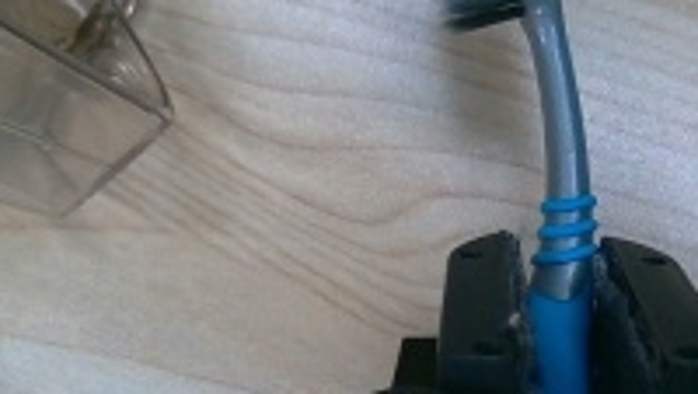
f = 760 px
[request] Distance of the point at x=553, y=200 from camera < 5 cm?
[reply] Nope
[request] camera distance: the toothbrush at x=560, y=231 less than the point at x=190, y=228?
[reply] Yep
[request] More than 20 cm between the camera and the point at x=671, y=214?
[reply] Nope
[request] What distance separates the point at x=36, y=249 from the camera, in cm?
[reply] 14.2 cm
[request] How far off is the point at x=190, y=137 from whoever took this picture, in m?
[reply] 0.142 m
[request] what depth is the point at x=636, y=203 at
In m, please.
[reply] 0.123 m
